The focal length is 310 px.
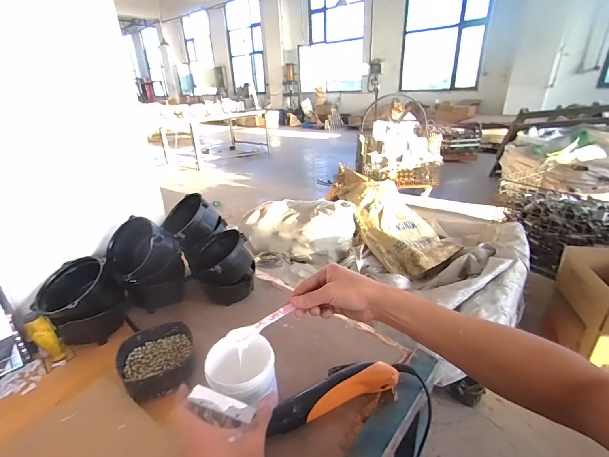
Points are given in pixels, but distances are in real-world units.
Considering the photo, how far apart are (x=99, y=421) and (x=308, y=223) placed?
1386 mm

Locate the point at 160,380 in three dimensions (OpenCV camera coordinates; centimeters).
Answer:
(-22.4, 23.8, 48.5)

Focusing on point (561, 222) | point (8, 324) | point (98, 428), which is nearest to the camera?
point (98, 428)

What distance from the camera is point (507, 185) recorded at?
2128 millimetres

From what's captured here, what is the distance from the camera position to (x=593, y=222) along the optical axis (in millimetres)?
1736

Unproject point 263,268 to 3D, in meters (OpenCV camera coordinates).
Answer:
(-0.223, 0.217, 1.703)

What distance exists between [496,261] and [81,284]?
1.601m

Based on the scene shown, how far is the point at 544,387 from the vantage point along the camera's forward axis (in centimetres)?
35.3

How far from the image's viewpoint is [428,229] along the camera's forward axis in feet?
6.225

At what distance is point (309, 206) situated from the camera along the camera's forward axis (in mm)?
1980

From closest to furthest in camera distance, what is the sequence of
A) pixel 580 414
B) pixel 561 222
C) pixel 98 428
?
1. pixel 580 414
2. pixel 98 428
3. pixel 561 222

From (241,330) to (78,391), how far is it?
321 mm

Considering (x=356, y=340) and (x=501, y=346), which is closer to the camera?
(x=501, y=346)

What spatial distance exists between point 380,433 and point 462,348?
6.78 inches

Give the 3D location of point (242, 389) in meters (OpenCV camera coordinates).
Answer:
(-0.081, 0.210, 0.406)

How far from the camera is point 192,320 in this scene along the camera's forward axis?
2.187ft

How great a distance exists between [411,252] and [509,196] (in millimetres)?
1097

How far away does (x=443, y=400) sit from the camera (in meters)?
1.303

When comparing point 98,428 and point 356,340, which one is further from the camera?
point 356,340

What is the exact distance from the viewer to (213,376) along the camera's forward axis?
1.377 feet

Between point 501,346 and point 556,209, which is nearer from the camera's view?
point 501,346

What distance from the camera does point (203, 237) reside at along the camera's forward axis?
28.90 inches

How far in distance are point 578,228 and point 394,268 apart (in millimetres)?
1096
